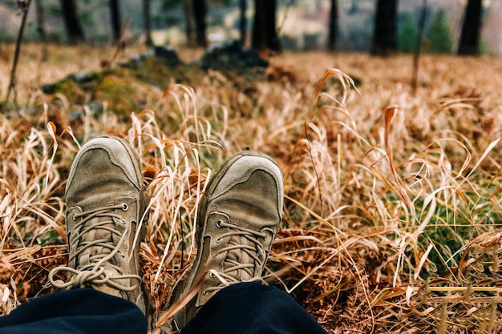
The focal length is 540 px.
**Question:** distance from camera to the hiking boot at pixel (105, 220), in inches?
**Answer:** The hiking boot at pixel (105, 220) has a depth from the camera of 30.0 inches.

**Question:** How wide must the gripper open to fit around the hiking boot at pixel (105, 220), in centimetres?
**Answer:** A grasp on the hiking boot at pixel (105, 220) requires a jaw opening of about 11.3 centimetres.

